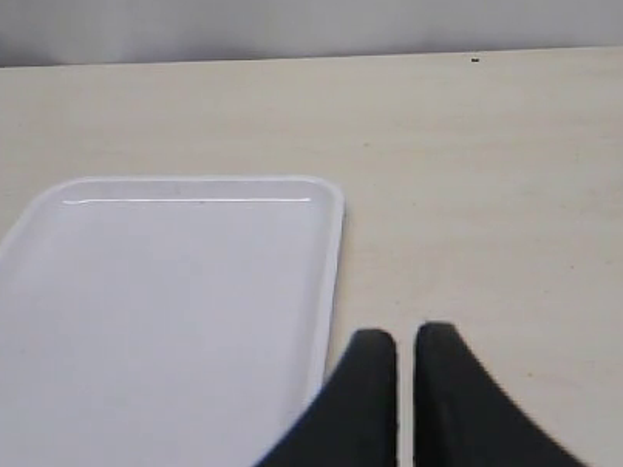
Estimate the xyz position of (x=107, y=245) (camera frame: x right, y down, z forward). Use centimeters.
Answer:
(-12.3, 0.7, 47.8)

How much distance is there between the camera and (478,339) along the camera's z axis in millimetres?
385

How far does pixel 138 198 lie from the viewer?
1.688 feet

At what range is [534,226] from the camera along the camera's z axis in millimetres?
459

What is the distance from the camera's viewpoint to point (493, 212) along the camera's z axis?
0.474m

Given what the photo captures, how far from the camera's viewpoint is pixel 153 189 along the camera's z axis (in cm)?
51.4

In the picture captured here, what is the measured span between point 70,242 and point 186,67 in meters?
0.275

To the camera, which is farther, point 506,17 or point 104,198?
point 506,17

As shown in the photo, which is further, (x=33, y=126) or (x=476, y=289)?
(x=33, y=126)

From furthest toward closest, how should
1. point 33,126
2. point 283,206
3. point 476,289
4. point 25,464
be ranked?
point 33,126 → point 283,206 → point 476,289 → point 25,464

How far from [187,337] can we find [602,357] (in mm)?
209

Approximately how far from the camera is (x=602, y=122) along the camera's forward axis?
55.7 cm

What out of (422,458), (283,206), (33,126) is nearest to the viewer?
(422,458)

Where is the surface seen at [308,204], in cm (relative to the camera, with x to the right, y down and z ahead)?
(-0.2, -1.9, 49.5)

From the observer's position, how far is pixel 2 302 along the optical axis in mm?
439

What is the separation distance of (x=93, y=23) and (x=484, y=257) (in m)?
0.433

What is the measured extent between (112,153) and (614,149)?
36.4 cm

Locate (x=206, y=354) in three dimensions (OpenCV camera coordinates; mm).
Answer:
(-52, 61, 393)

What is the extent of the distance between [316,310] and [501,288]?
103 mm

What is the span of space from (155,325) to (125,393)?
0.047 metres

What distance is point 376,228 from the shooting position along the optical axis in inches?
18.52

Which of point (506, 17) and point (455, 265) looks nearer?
point (455, 265)

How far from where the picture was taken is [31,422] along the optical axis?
36.7 centimetres
